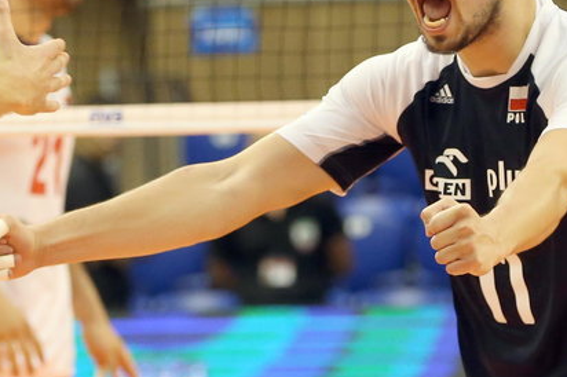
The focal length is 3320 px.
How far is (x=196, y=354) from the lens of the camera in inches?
668

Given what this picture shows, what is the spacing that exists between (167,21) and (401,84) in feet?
49.2

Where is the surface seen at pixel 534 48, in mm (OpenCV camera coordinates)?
(623, -346, 8250)

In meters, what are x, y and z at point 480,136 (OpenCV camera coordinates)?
(0.49, -0.13, 8.27)

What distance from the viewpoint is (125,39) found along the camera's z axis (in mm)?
25635

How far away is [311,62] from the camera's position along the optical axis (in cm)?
2475

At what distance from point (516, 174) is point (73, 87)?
53.8 ft

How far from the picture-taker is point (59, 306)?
1206 cm

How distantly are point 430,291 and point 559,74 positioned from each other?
13.3 meters

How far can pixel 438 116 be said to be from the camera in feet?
27.9

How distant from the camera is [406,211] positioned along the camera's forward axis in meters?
22.5

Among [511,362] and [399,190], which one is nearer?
[511,362]

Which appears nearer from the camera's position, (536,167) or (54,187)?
(536,167)

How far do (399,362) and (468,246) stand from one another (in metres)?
10.4

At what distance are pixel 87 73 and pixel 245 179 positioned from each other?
16167 millimetres

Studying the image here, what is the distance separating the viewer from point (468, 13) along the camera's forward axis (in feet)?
26.4

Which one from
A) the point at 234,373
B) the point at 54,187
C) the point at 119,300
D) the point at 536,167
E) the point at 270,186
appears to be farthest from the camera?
the point at 119,300

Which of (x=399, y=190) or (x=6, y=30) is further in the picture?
(x=399, y=190)

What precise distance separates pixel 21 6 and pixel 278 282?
9051 mm

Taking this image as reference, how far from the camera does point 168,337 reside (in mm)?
17014

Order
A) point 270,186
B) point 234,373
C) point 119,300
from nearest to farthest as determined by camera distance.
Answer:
point 270,186 < point 234,373 < point 119,300

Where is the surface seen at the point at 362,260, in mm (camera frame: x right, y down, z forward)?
(521, 476, 21919)

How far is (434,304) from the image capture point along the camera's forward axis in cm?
1753
